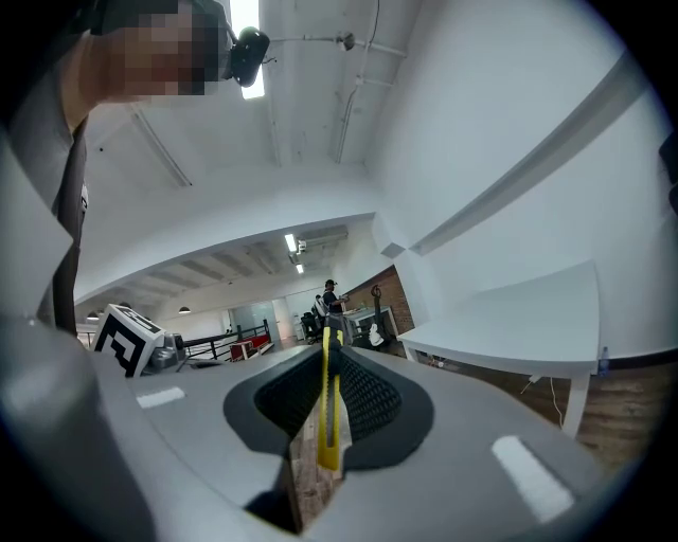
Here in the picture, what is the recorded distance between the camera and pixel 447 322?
86.3 cm

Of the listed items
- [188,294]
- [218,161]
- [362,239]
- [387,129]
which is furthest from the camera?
[188,294]

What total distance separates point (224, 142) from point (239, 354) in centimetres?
419.3

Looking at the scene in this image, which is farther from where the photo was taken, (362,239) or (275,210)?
(362,239)

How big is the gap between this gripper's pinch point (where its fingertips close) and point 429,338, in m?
0.866

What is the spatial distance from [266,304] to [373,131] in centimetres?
642.0

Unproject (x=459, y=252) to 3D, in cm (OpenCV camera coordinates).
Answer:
(119.6, -16.3, 133.1)

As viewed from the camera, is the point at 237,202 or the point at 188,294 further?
the point at 188,294

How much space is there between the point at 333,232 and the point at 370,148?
2509mm

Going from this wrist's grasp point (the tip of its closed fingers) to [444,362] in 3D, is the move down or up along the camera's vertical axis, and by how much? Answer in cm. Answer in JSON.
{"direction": "down", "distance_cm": 105.3}

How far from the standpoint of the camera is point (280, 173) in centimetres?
205.0

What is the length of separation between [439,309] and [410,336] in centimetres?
117.1

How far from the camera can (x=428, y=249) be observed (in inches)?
68.95

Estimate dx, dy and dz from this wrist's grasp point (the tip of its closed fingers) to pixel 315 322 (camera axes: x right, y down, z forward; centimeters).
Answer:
(-70.5, 172.4, 503.7)

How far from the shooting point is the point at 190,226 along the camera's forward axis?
169.0cm

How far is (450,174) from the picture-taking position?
3.397ft

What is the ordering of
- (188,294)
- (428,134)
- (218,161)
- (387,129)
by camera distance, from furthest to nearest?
(188,294), (218,161), (387,129), (428,134)

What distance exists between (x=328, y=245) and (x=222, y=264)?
12.539 feet

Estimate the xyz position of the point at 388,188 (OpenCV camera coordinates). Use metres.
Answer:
(0.687, -1.067, 1.938)

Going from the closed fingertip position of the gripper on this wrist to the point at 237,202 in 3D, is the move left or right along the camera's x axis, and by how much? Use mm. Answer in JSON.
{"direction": "left", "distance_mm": 1319}

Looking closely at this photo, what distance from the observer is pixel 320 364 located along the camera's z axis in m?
0.094

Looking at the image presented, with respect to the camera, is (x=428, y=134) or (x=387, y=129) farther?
(x=387, y=129)

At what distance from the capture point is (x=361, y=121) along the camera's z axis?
1583mm

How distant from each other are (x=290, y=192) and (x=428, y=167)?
1.671 metres

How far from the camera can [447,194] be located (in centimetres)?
113.7

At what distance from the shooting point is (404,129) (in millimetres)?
1296

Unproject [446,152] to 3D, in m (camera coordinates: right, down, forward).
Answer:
(0.907, -0.960, 0.989)
